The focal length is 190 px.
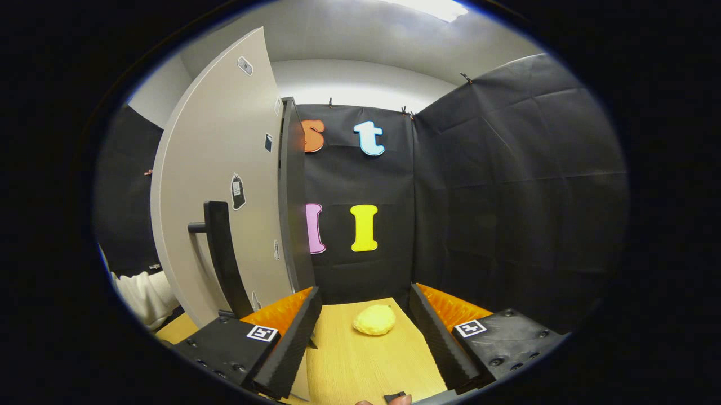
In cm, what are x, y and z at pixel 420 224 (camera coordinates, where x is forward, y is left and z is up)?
(99.6, -33.8, -11.3)

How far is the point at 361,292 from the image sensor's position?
0.994 m

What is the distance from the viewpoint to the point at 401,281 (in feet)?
3.420

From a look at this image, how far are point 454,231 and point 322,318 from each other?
0.675 m

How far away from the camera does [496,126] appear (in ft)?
1.543

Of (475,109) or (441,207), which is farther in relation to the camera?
(441,207)

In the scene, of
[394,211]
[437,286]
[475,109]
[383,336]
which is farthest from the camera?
[394,211]

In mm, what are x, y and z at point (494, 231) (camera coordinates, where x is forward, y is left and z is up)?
(537, -493, -104)

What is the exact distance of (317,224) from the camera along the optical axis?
93.9cm

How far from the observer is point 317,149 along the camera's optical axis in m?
0.906

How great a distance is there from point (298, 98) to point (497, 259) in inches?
55.89

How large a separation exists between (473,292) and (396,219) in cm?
62.2

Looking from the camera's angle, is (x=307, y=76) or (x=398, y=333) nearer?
(x=398, y=333)

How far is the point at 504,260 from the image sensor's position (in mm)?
473

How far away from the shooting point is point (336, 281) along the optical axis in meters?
0.970

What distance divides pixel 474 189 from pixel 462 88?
0.549 meters

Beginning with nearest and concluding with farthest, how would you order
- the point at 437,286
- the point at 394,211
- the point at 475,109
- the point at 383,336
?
the point at 383,336
the point at 475,109
the point at 437,286
the point at 394,211

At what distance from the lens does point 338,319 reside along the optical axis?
43.8cm

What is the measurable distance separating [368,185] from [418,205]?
32.1 centimetres

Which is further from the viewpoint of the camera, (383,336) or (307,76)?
(307,76)

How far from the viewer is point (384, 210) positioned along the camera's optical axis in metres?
1.009

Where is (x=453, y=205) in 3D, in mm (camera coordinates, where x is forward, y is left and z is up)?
(752, -421, 7)

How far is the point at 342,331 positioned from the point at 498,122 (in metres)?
0.926
